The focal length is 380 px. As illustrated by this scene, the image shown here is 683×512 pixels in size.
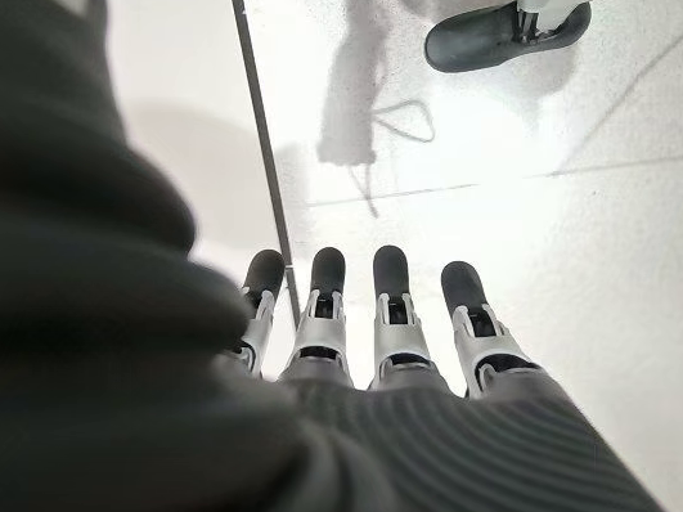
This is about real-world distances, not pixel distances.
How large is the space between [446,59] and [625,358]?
456 millimetres

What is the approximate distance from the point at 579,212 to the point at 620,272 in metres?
0.095

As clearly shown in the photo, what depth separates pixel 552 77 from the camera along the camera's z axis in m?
0.461

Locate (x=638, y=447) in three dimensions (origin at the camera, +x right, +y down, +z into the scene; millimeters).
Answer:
(426, 275, 557)

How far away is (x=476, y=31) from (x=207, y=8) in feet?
0.915

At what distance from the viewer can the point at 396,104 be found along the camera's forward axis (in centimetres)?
49.0

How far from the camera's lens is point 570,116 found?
0.468 metres

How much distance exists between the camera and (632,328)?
0.519 m

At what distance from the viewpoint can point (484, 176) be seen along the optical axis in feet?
1.641

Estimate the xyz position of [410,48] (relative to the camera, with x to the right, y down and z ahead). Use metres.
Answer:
(0.083, -0.250, 0.470)

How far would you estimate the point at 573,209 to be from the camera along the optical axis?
494 mm

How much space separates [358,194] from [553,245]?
0.262 m

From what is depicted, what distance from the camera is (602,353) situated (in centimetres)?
53.5

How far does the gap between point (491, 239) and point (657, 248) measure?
194mm

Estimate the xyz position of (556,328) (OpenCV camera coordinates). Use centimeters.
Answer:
(29.4, 10.0, 53.7)

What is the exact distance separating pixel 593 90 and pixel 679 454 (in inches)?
20.28

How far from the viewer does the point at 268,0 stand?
47.6 cm

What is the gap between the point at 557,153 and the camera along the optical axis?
0.480 m
